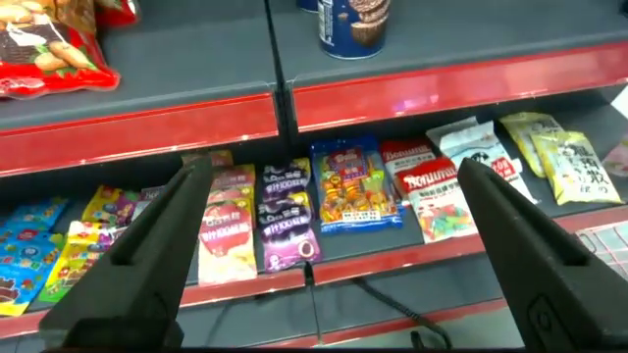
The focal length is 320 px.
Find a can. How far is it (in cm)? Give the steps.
Location: (351, 19)
Edge pixels: (319, 29), (385, 29)
Apparent size = 385 − 319 = 66 px
Physical size ≈ 6.1 cm
Depth = focal length × physical size ÷ apparent size = 320 × 6.1 ÷ 66 = 29.6 cm
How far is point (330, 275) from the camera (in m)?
0.63
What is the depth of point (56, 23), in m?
0.28
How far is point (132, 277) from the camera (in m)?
0.08
